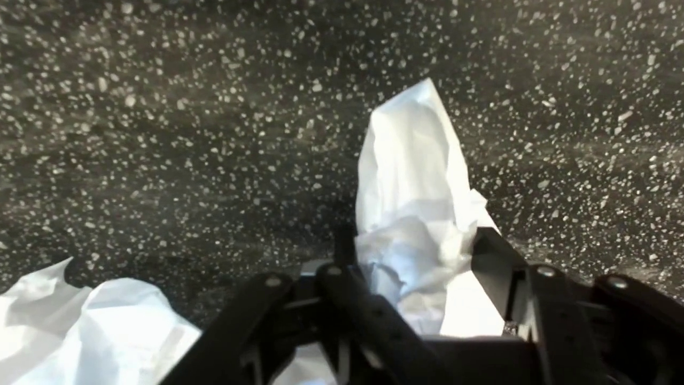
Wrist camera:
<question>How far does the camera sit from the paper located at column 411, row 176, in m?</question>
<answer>0.145m.</answer>
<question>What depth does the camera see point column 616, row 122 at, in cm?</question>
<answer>15.9cm.</answer>
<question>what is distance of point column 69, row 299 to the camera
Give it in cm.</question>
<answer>18.2cm.</answer>
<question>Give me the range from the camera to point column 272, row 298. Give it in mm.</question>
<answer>108mm.</answer>
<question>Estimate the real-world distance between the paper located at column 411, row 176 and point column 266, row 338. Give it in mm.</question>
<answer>77mm.</answer>
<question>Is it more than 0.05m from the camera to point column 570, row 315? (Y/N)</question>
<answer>Y.</answer>
